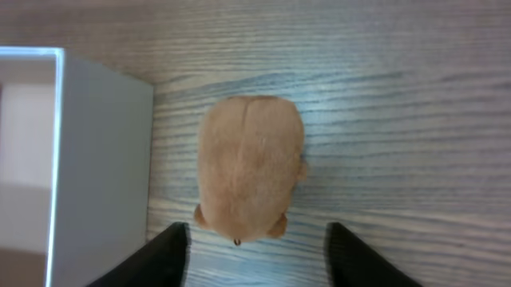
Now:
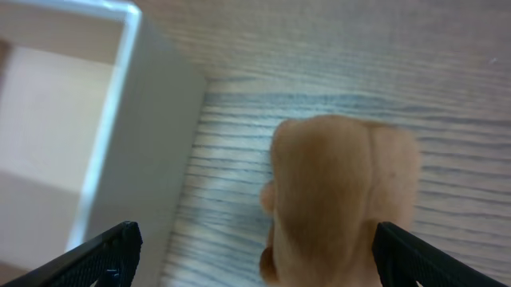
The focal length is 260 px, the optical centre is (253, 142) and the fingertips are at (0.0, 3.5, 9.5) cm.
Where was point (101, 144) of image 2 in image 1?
[56, 146]
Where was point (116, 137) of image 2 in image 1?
[68, 140]
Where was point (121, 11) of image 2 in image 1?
[51, 55]
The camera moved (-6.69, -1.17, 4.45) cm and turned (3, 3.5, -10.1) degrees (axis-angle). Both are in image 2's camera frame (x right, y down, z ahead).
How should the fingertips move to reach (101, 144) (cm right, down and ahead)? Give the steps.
In image 1: (56, 146)
Lens distortion: small
Without the rotation = (56, 146) rotated by (-3, -3.5, 10.1) degrees = (31, 122)
Disparity in x = 31 - 101 = -70 px
Pixels from centre = 31 - 253 = -222 px
Depth = (focal length × move right - pixels from centre × move ahead) / disparity = (260 × (-6.69) - (-222) × 4.45) / (-70) = (-1739.4 - (-987.9)) / (-70) = -751.5 / (-70) = 10.7 cm
Right of the camera = (x - centre x) × depth / focal length = (101 - 253) × 10.7 / 260 = -6.3 cm
Down from the camera = (y - centre y) × depth / focal length = (144 - 142) × 10.7 / 260 = 0.1 cm
From the fingertips = (right, down, depth) - fingertips = (-6.3, 0.1, 10.7) - (0.0, 3.5, 9.5) = (-6.3, -3.4, 1.2) cm
Between the fingers? no
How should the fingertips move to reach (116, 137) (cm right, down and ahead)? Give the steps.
In image 1: (68, 140)
Lens distortion: small
Without the rotation = (68, 140) rotated by (-3, -3.5, 10.1) degrees = (46, 118)
Disparity in x = 46 - 116 = -70 px
Pixels from centre = 46 - 253 = -207 px
Depth = (focal length × move right - pixels from centre × move ahead) / disparity = (260 × (-6.69) - (-207) × 4.45) / (-70) = (-1739.4 - (-921.15)) / (-70) = -818.25 / (-70) = 11.7 cm
Right of the camera = (x - centre x) × depth / focal length = (116 - 253) × 11.7 / 260 = -6.2 cm
Down from the camera = (y - centre y) × depth / focal length = (137 - 142) × 11.7 / 260 = -0.2 cm
From the fingertips = (right, down, depth) - fingertips = (-6.2, -0.2, 11.7) - (0.0, 3.5, 9.5) = (-6.2, -3.7, 2.2) cm
Between the fingers? no
